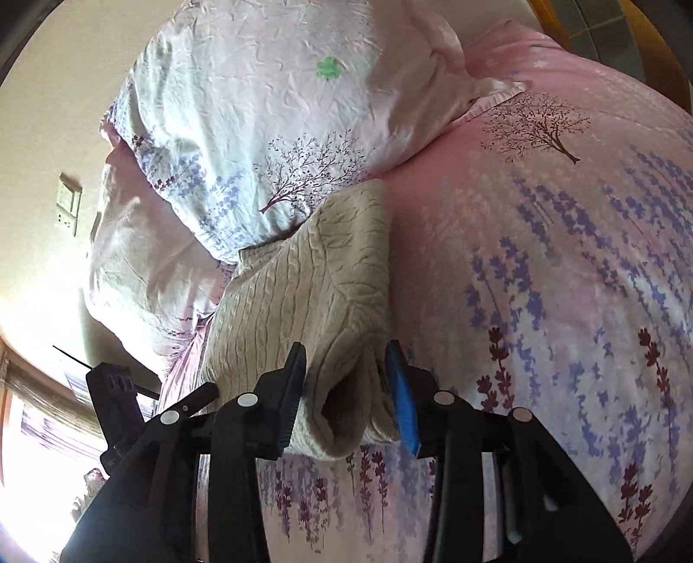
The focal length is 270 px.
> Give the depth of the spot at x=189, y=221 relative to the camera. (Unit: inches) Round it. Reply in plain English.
From where the picture was taken, the spot at x=189, y=221 is about 13 in away.
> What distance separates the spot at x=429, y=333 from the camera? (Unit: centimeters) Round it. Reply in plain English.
Seen from the camera, the spot at x=429, y=333 lies at a depth of 16 cm.
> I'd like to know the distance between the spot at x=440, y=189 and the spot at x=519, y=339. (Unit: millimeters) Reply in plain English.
The vector from the spot at x=440, y=189 to the spot at x=519, y=339 has a length of 144 mm.
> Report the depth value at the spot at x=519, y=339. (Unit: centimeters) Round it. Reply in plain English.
The camera is separated from the spot at x=519, y=339 by 12 cm.
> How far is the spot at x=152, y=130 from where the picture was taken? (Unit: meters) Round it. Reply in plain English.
The distance between the lens and the spot at x=152, y=130 is 0.25 m.
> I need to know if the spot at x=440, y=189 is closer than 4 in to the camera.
No.
